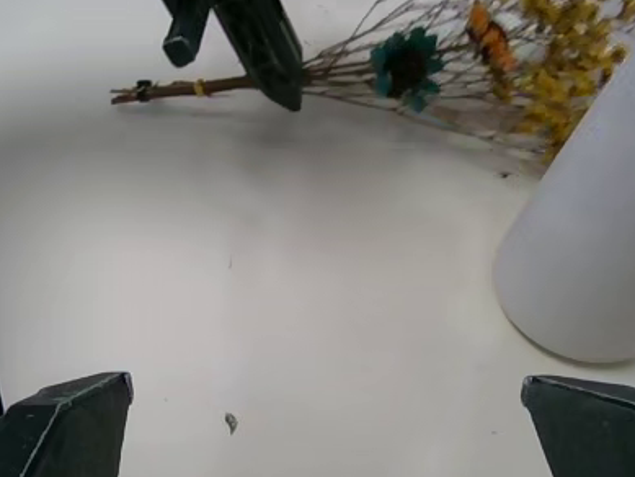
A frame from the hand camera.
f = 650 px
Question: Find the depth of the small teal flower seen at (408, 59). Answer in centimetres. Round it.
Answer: 33 centimetres

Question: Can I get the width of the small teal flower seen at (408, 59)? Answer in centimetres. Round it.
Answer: 4 centimetres

